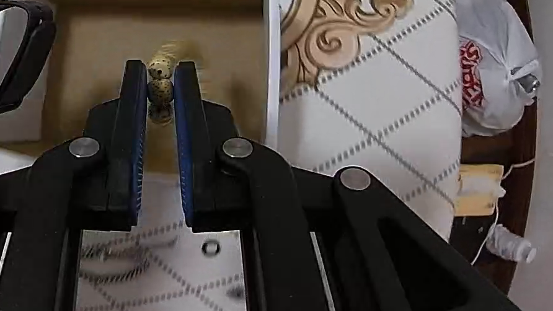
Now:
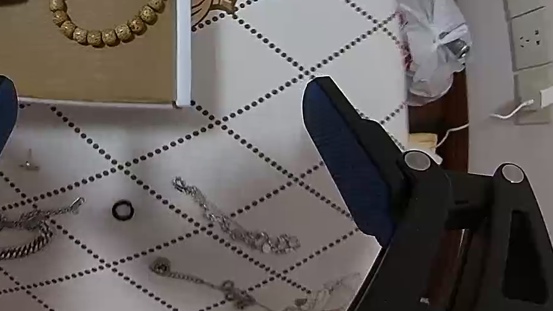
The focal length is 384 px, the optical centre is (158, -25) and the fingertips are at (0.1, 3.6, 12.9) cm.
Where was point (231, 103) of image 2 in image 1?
[309, 163]
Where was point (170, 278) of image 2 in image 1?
[242, 303]
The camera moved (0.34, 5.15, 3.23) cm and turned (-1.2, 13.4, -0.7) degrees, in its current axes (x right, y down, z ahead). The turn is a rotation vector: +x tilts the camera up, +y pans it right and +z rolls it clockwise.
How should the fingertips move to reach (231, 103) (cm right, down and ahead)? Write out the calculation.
In image 1: (309, 163)
Lens distortion: too large to triangulate
Depth ≈ 21.8 cm
Right of the camera ≈ 4.4 cm
Down from the camera ≈ 7.7 cm
Offset = (right, down, depth) - fingertips = (4.4, 7.7, 21.8) - (0.1, 3.6, 12.9) = (4.3, 4.1, 8.9) cm
Between the fingers? no
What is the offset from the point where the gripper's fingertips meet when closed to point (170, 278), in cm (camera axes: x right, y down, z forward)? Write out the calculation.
In image 1: (242, 303)
Lens distortion: too large to triangulate
Depth ≈ 18.1 cm
Right of the camera ≈ 0.8 cm
Down from the camera ≈ 18.6 cm
Offset = (right, down, depth) - fingertips = (0.8, 18.6, 18.1) - (0.1, 3.6, 12.9) = (0.7, 15.0, 5.2) cm
Between the fingers? no
